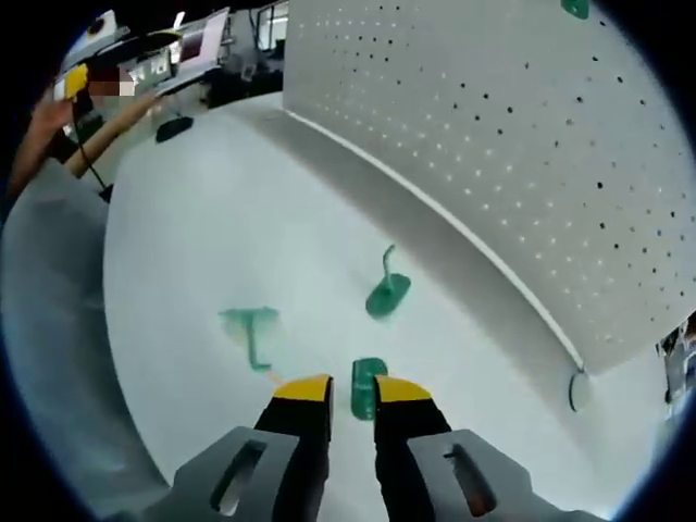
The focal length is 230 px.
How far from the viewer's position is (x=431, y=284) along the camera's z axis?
0.20 m

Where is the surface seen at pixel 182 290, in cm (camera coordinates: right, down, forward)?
(-14.8, 1.9, 16.1)

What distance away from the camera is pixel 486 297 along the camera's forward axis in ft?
0.66

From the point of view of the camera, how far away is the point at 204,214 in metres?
0.21

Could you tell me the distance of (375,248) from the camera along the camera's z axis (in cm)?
21.5

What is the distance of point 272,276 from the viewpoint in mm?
183

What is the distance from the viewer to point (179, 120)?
328mm

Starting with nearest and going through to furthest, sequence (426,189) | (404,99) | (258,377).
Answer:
(258,377), (404,99), (426,189)

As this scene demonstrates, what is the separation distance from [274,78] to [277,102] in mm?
2344

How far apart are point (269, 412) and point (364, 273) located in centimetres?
14.5

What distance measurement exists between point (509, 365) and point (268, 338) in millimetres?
211

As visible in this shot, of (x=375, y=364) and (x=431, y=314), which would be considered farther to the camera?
(x=431, y=314)

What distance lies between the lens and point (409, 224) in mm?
241

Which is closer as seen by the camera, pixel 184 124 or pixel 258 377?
pixel 258 377

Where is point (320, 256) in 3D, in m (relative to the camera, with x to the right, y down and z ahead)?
(-0.028, -0.011, 0.201)

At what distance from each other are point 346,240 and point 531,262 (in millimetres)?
198

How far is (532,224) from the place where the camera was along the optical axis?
17.1 cm

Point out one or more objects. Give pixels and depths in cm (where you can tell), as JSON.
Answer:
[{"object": "green hook", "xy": [368, 386]}, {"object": "perforated white board", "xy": [512, 141], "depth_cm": 14.6}]
